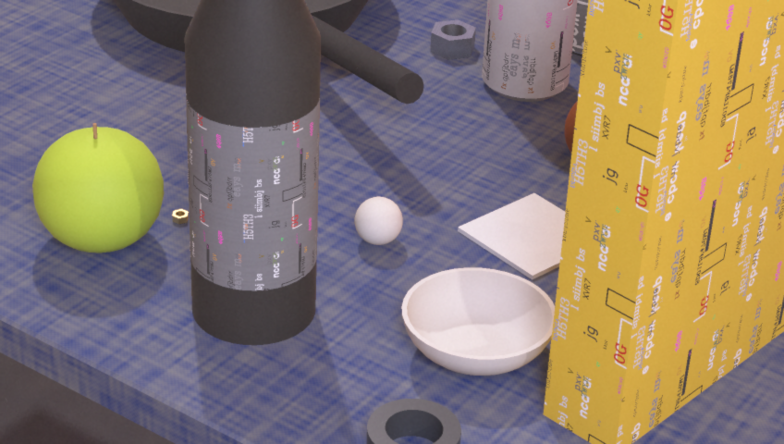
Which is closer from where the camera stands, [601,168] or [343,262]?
[601,168]

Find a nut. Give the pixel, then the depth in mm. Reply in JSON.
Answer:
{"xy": [452, 40], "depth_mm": 1367}

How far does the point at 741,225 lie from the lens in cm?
98.5

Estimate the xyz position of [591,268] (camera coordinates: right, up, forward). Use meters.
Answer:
(0.106, -0.025, 0.943)

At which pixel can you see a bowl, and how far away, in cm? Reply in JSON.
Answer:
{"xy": [478, 320], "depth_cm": 108.3}

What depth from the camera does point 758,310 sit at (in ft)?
3.447

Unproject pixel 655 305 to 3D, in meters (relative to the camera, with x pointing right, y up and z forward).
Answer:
(0.141, -0.045, 0.948)

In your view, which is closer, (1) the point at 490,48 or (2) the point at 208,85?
(2) the point at 208,85

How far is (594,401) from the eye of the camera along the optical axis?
981mm

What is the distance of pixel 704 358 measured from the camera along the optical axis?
102.2 centimetres

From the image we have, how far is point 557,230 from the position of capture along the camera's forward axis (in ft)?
3.847

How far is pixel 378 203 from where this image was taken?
3.741 feet

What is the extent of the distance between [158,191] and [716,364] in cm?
36.1

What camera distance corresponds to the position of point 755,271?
1.025m

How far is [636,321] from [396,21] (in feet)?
1.799

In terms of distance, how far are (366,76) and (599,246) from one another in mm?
345

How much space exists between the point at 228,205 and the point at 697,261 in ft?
0.867

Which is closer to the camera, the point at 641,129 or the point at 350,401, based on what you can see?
the point at 641,129

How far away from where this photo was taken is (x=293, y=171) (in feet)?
3.296
